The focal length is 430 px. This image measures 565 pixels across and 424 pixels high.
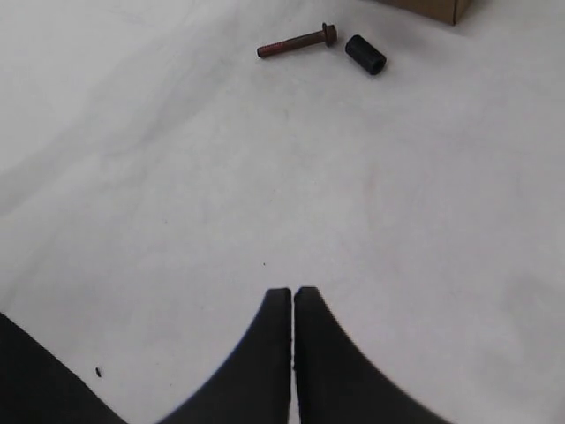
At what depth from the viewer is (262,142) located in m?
0.377

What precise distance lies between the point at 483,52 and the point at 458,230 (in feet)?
0.497

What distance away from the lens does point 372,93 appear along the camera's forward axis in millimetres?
365

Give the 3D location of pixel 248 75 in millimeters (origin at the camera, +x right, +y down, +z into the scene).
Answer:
(-36, -111, 409)

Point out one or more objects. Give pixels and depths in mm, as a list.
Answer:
- short black empty sleeve (365, 54): 361 mm
- white cloth (133, 176): 401 mm
- loose copper-coloured bolt (298, 41): 396 mm

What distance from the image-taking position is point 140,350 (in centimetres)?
33.6

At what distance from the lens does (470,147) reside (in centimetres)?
32.4

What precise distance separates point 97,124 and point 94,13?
0.156 m

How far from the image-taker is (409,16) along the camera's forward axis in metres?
0.384

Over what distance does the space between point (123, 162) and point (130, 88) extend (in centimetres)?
8.5

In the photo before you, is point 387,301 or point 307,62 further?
point 307,62

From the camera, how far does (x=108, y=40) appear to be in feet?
1.577

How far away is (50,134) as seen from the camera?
450 millimetres

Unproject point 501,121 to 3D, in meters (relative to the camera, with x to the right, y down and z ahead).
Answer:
(0.160, -0.053, 0.325)

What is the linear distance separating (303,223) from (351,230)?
3.9 cm

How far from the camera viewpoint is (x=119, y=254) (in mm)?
374

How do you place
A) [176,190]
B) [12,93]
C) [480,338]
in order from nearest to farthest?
1. [480,338]
2. [176,190]
3. [12,93]

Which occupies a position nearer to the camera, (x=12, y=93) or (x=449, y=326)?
(x=449, y=326)
